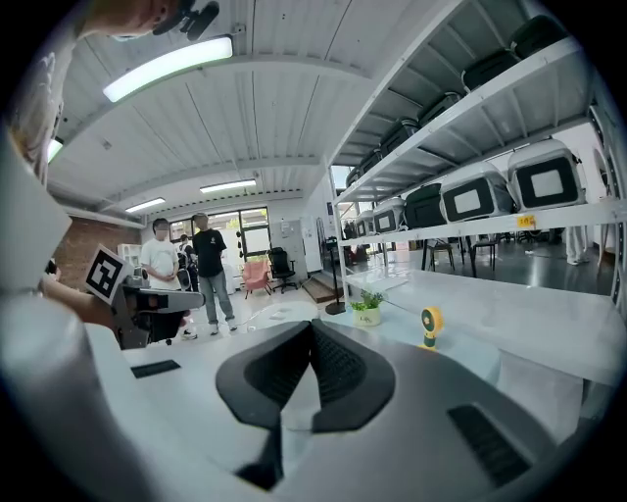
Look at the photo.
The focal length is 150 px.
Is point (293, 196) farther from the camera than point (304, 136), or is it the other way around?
point (293, 196)
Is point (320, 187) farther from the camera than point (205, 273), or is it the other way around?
point (320, 187)
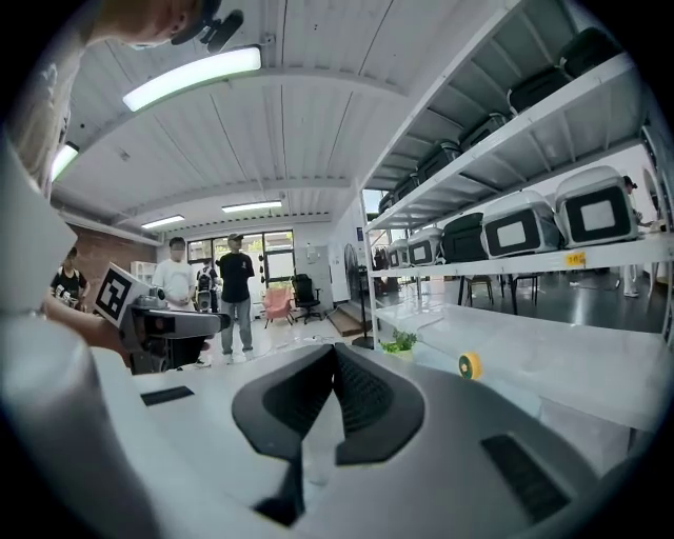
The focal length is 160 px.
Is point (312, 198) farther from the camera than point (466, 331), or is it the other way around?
point (312, 198)
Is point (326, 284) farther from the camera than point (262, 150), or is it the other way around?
point (326, 284)
